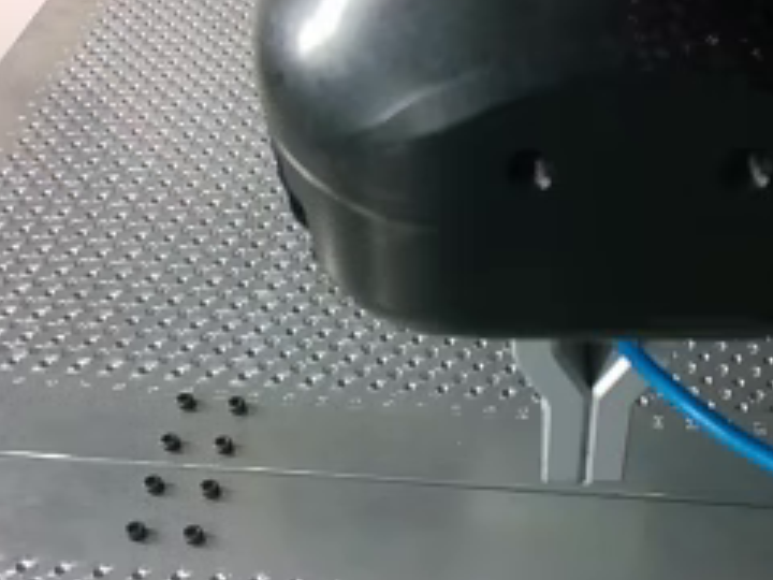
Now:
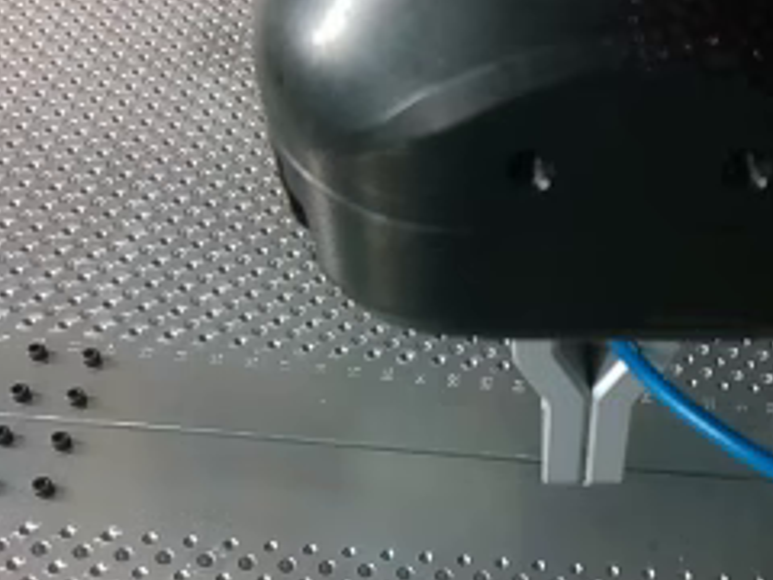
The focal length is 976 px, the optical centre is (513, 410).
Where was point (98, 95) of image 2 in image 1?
[235, 149]
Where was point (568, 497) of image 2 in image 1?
[716, 538]
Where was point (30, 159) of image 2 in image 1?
[174, 214]
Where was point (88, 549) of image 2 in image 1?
out of view
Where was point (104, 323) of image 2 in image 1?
[248, 372]
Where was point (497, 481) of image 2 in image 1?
[641, 522]
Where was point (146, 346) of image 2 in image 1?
[288, 392]
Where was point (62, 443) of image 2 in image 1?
[211, 491]
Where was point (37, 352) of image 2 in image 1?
[185, 402]
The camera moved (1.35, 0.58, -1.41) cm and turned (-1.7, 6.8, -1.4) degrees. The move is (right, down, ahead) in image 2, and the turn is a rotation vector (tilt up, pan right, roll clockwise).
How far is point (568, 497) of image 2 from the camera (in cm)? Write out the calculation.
In image 1: (716, 538)
Lens distortion: small
With the camera's turn undone = (716, 538) rotated by (1.7, -6.8, 1.4) degrees = (594, 510)
Parallax in x = 594 − 568 = 26 px
Pixels from centre = 594 − 513 = 81 px
Depth = (focal length × move right − pixels from centre × move ahead) ÷ parallax = (976 × 1.35 − 81 × (-1.41)) ÷ 26 = (1317.6 − (-114.21)) ÷ 26 = 1431.81 ÷ 26 = 55.1 cm
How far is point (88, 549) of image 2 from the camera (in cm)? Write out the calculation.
In image 1: out of view, so can't triangulate
Depth ≈ 49.1 cm
